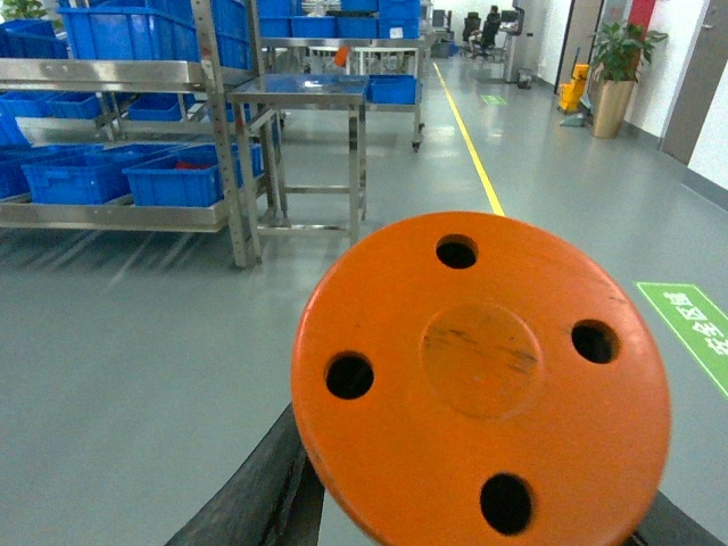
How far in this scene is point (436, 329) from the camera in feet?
0.273

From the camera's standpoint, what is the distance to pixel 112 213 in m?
1.883

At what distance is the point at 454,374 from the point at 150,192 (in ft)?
6.724

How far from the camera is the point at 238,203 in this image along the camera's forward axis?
1995mm

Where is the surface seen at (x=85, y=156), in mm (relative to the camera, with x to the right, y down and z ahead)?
(-1407, -626, 2226)

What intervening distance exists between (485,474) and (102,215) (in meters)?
2.165

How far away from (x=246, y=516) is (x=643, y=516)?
0.061 m

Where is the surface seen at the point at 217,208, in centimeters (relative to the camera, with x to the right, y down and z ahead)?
(-64.9, -31.5, 191.1)

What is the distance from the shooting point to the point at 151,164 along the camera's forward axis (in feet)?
6.689

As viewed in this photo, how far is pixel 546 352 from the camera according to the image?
8.1cm

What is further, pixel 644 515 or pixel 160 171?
pixel 160 171

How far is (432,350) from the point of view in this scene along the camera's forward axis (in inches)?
3.23

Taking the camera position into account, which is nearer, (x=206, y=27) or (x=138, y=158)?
(x=206, y=27)

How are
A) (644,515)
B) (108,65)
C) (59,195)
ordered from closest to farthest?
(644,515) → (108,65) → (59,195)

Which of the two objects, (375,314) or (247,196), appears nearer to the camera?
(375,314)

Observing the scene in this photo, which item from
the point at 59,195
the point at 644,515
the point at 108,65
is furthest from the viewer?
the point at 59,195

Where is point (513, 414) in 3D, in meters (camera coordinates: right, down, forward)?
(0.024, 0.022, 0.078)

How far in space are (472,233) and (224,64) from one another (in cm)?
227.5

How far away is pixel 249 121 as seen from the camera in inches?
79.78

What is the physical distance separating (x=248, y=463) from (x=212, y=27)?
192.0 centimetres

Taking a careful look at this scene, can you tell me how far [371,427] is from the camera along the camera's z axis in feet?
0.249

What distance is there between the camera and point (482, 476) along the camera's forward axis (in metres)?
0.072
